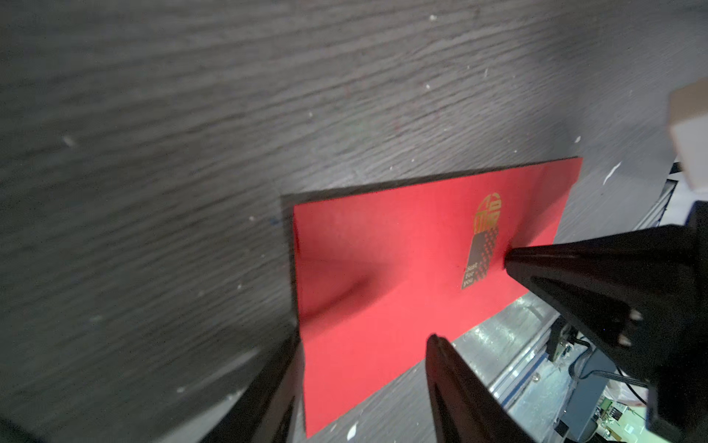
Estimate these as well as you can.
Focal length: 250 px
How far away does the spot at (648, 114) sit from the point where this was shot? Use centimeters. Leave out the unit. 23.3
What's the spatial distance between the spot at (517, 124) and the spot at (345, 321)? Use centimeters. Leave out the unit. 12.0
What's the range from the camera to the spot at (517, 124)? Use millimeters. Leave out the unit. 123
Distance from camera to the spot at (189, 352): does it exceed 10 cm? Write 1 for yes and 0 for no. 0
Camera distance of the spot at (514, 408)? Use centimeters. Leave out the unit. 31.2
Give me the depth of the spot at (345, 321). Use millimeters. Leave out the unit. 105
